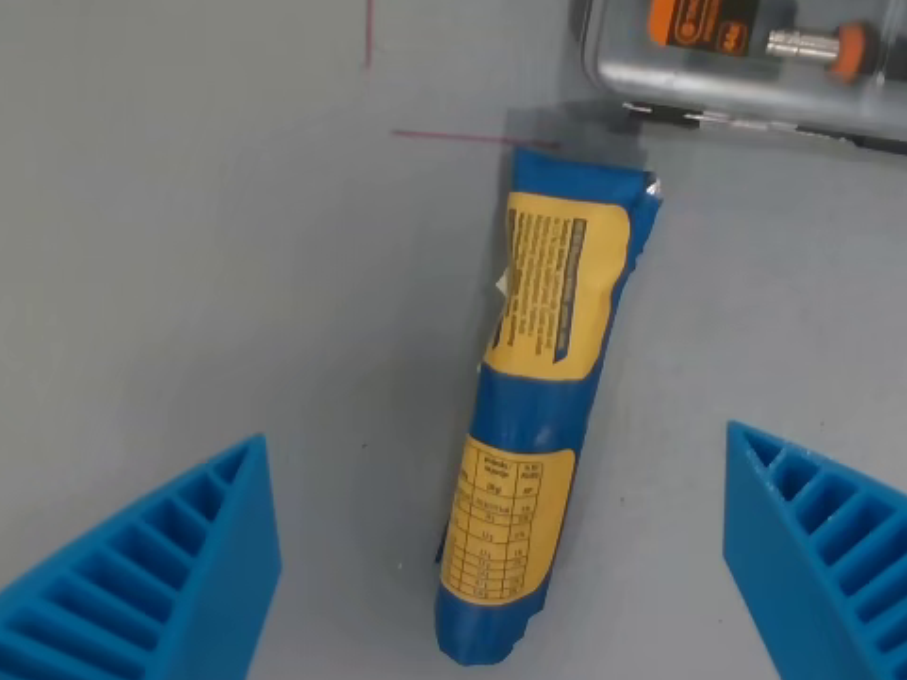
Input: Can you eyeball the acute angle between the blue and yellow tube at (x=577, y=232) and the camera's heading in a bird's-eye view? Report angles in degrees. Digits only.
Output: 7
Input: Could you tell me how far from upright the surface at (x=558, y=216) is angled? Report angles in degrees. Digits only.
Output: 64
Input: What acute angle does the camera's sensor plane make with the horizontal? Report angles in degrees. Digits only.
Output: 20
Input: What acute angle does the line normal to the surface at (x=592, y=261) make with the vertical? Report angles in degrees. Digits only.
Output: 5
